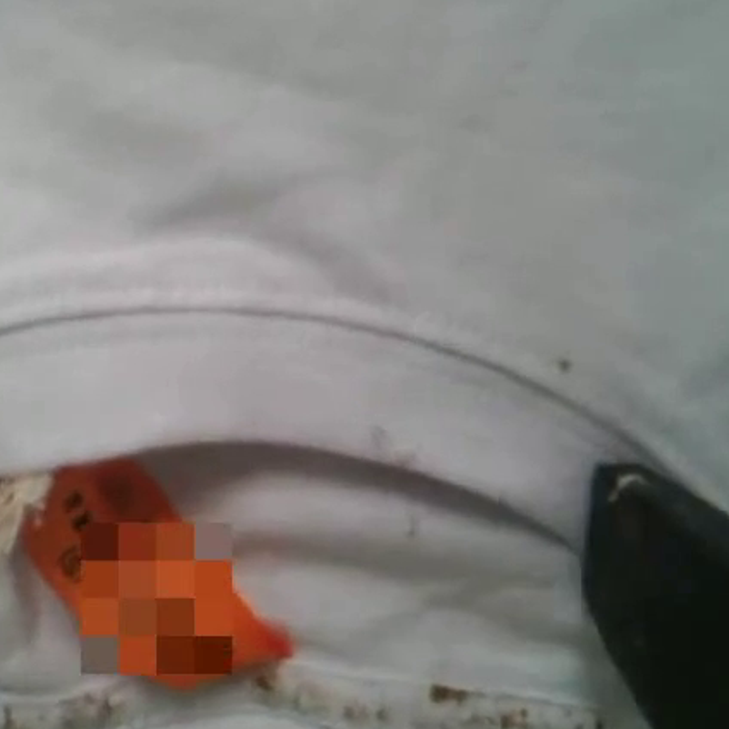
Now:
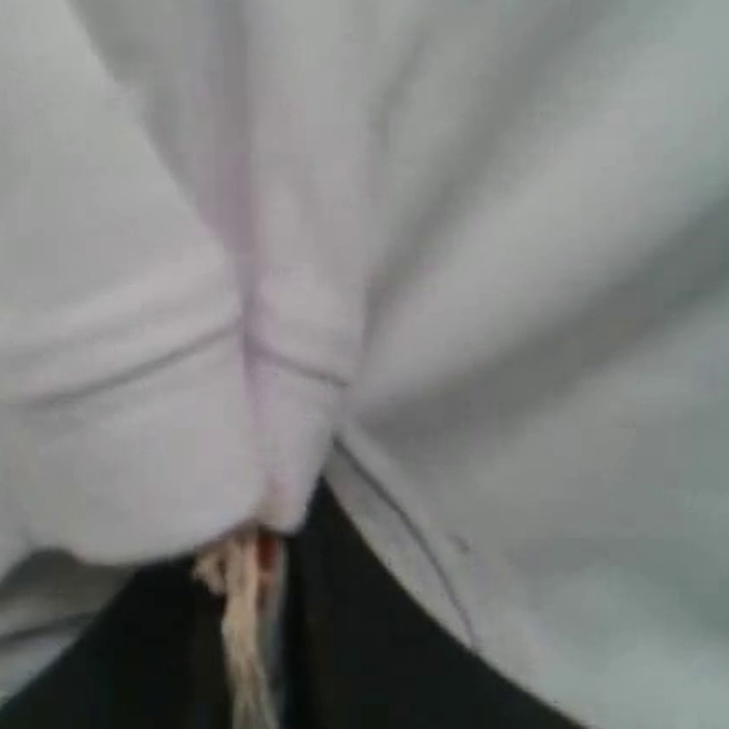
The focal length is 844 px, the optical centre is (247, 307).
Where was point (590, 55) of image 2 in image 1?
[468, 58]
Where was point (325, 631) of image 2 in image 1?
on the gripper
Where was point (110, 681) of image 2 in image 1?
on the gripper
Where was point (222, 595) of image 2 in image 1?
on the gripper
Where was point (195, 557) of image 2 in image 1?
on the gripper
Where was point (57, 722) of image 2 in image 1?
on the gripper
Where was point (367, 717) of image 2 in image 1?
on the gripper
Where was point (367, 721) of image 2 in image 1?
on the gripper
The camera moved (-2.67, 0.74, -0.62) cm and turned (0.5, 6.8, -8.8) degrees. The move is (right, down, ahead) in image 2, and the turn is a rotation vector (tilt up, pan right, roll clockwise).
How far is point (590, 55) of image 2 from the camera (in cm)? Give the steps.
Same point in image 1: (468, 58)
Lens distortion: small
With the camera's turn undone = (468, 58) rotated by (-0.5, -6.8, 8.8) degrees = (397, 100)
Shift in x = 397 - 590 = -193 px
Pixels from centre = 397 - 247 = 150 px
Depth = (focal length * move right - pixels from centre * move ahead) / shift = (844 * (-2.67) - 150 * (-0.62)) / (-193) = (-2253.48 - (-93)) / (-193) = -2160.48 / (-193) = 11.2 cm
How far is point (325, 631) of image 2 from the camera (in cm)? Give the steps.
Same point in image 1: it moves with the camera, so can't triangulate
Depth by eye: about 7.6 cm
